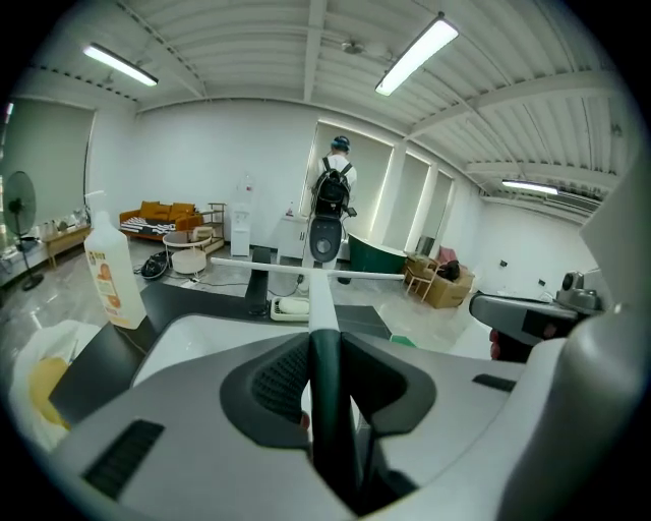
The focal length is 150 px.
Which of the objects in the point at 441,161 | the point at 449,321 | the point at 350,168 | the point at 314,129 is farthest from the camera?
the point at 441,161

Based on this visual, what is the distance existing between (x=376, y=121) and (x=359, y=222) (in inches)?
84.33

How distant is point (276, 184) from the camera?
270.8 cm

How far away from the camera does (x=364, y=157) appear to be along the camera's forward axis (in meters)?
2.887

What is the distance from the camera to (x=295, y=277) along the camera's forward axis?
93.96 inches

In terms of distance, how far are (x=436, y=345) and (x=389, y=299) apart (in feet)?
3.332

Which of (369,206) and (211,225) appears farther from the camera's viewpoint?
(369,206)

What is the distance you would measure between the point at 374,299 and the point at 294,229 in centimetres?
172.3

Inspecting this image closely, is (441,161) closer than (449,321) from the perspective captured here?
No

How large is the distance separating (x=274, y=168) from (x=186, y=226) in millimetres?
1878

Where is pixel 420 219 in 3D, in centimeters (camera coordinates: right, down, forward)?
(248.1, -99.0, 351.7)

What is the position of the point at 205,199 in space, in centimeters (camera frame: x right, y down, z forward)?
(-232.3, -114.7, 251.8)

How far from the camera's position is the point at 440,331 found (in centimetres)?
183.5

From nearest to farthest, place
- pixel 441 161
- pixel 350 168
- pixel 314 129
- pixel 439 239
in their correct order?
1. pixel 350 168
2. pixel 314 129
3. pixel 441 161
4. pixel 439 239

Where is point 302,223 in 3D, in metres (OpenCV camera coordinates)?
(-0.344, -0.568, 2.484)

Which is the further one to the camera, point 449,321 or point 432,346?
point 449,321

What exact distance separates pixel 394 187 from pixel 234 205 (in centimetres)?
328.8

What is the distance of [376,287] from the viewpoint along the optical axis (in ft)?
8.912

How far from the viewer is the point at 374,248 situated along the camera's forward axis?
9.020 feet

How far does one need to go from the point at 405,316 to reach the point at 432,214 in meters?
3.092

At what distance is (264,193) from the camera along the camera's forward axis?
2.724m

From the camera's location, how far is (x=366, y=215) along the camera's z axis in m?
3.370

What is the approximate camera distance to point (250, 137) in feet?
7.530
